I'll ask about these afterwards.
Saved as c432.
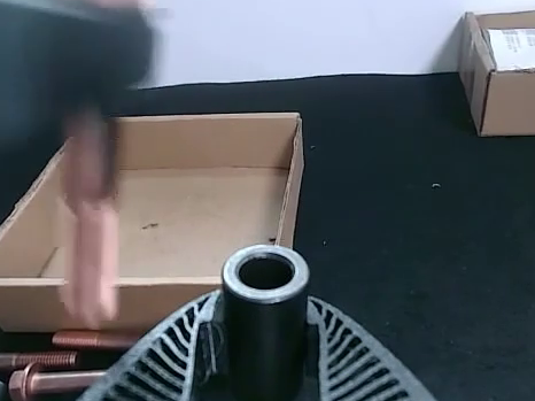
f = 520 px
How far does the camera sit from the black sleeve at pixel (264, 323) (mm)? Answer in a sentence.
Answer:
It's roughly 111mm from the lens.
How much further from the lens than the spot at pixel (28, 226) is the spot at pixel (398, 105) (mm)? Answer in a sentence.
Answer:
The spot at pixel (398, 105) is 115mm farther back.
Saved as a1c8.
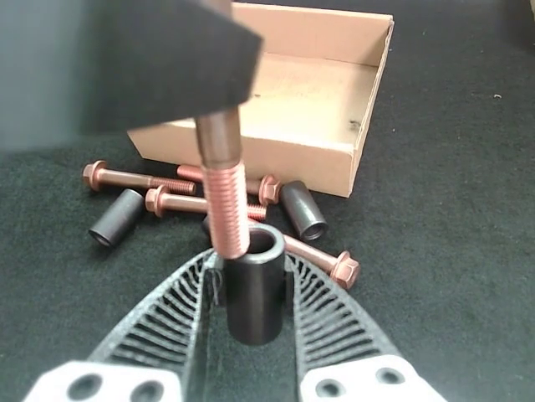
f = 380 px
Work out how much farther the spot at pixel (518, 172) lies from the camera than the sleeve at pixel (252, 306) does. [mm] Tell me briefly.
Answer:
Looks like 128mm.
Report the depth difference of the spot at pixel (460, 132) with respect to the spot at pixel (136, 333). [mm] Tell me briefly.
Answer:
Around 184mm, I think.
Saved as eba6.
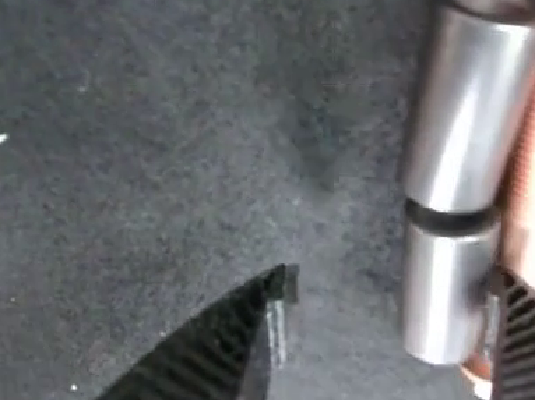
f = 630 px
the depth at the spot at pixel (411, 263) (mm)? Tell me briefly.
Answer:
Estimated at 129mm.
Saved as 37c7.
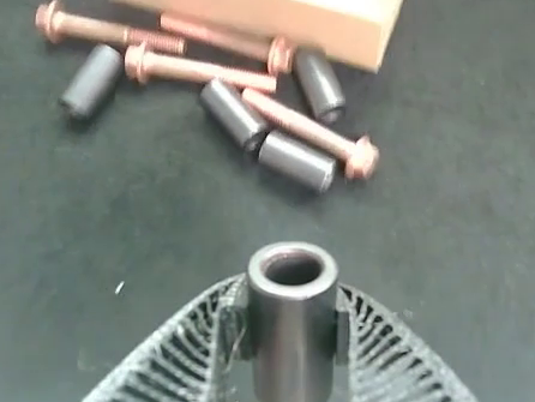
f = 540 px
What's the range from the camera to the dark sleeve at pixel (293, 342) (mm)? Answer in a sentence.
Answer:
It's roughly 111mm from the lens.
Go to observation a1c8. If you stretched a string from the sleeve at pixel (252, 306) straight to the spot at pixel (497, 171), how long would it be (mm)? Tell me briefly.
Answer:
About 208mm, straight-line.
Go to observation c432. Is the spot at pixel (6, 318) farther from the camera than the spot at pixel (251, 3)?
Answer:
No.
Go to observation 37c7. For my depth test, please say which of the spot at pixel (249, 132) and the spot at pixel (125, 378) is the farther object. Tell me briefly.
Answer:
Farther: the spot at pixel (249, 132)
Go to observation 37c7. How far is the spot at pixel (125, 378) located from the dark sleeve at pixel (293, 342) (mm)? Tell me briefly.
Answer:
~35mm
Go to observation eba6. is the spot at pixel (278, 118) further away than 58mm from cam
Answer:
Yes.
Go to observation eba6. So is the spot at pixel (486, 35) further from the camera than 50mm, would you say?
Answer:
Yes.
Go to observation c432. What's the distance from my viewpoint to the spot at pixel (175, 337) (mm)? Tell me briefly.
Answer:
112mm.
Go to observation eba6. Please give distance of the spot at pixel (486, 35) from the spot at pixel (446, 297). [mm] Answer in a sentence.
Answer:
I get 56mm.
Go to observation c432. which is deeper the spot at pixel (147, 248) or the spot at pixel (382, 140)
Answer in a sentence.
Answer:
That's the spot at pixel (382, 140).
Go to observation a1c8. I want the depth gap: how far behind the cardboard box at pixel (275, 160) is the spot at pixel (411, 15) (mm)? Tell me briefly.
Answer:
Something like 143mm.
